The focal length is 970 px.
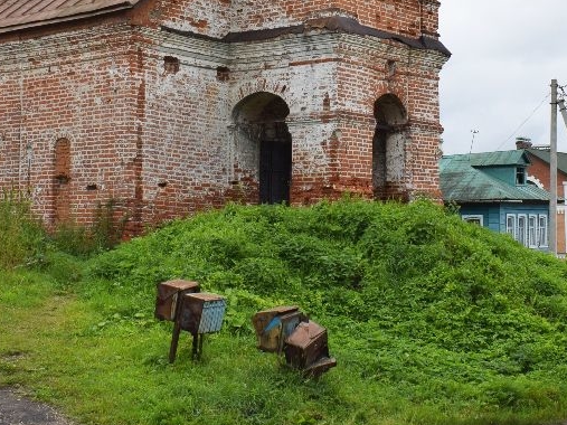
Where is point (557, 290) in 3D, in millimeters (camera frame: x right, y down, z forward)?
(3421, 959, 12157)

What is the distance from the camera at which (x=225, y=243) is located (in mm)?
12474

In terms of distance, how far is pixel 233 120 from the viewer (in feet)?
54.7

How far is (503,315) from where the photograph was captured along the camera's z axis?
11.0 m

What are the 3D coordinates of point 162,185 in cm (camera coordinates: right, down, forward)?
(-195, -45, 1566)

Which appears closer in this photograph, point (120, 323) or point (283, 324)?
point (283, 324)

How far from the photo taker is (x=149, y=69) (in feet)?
50.6

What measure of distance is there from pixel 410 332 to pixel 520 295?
185 cm

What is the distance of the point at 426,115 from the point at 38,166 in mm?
6912

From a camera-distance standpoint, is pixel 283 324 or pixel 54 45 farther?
pixel 54 45

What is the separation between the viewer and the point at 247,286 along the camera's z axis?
1156cm

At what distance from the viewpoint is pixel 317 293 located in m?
11.6

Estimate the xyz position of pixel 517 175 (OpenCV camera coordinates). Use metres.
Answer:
(9.80, -1.59, 40.46)

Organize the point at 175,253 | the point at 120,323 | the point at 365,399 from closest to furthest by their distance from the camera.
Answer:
the point at 365,399 → the point at 120,323 → the point at 175,253

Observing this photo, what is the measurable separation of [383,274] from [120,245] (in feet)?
14.8

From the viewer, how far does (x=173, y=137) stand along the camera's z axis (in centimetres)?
1586

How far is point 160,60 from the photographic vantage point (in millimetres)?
15662

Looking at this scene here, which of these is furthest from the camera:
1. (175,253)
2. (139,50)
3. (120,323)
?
(139,50)

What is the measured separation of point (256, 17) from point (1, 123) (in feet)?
16.2

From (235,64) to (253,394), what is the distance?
9299 mm

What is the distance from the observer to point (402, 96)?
55.7 ft

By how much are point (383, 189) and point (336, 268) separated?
5640mm

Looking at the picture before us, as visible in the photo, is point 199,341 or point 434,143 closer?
point 199,341
